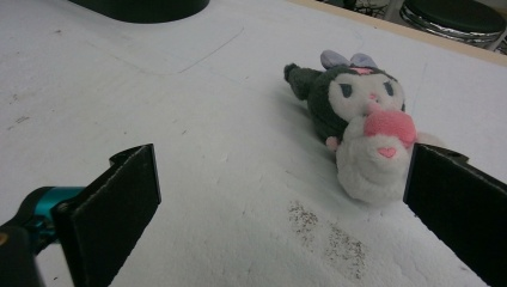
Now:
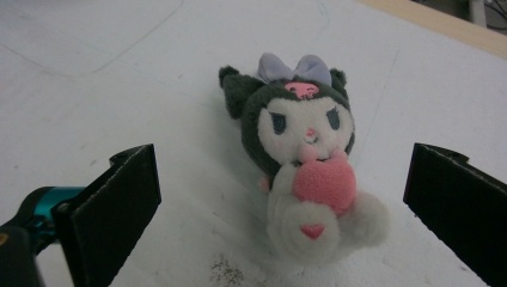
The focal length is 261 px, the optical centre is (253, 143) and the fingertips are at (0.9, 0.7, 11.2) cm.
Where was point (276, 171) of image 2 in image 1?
[345, 126]
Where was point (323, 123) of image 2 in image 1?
[382, 89]
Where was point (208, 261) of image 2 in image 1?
[286, 205]
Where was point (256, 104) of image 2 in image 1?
[325, 79]
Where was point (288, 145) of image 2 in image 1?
[355, 105]
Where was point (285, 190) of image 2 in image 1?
[357, 134]
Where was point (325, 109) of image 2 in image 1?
[382, 80]
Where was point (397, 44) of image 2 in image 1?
[424, 60]
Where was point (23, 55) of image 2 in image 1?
[125, 61]
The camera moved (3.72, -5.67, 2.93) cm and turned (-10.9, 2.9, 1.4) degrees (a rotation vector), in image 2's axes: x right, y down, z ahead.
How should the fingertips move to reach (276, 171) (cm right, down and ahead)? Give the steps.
Match in image 1: (345, 126)
Lens distortion: small
Without the rotation = (345, 126) rotated by (10.9, -2.9, -1.4) degrees = (332, 73)
Disparity in y = 73 - 171 = -98 px
Pixels from centre = 73 - 143 = -70 px
Depth = (focal length * move down - pixels from centre * move ahead) / disparity = (261 * (-5.67) - (-70) * 2.93) / (-98) = (-1479.87 - (-205.1)) / (-98) = -1274.77 / (-98) = 13.0 cm
Right of the camera = (x - centre x) * depth / focal length = (276 - 253) * 13.0 / 261 = 1.1 cm
Down from the camera = (y - centre y) * depth / focal length = (171 - 143) * 13.0 / 261 = 1.4 cm
Offset = (right, down, depth) - fingertips = (1.1, 1.4, 13.0) - (0.9, 0.7, 11.2) = (0.2, 0.7, 1.8) cm
Would closing now pinch that exact spot? no
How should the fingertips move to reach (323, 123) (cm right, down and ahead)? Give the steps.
Match in image 1: (382, 89)
Lens distortion: small
Without the rotation = (382, 89) rotated by (10.9, -2.9, -1.4) degrees = (371, 33)
Disparity in y = 33 - 123 = -90 px
Pixels from centre = 33 - 143 = -110 px
Depth = (focal length * move down - pixels from centre * move ahead) / disparity = (261 * (-5.67) - (-110) * 2.93) / (-90) = (-1479.87 - (-322.3)) / (-90) = -1157.57 / (-90) = 12.9 cm
Right of the camera = (x - centre x) * depth / focal length = (323 - 253) * 12.9 / 261 = 3.5 cm
Down from the camera = (y - centre y) * depth / focal length = (123 - 143) * 12.9 / 261 = -1.0 cm
Offset = (right, down, depth) - fingertips = (3.5, -1.0, 12.9) - (0.9, 0.7, 11.2) = (2.6, -1.7, 1.7) cm
Would closing now pinch that exact spot? no
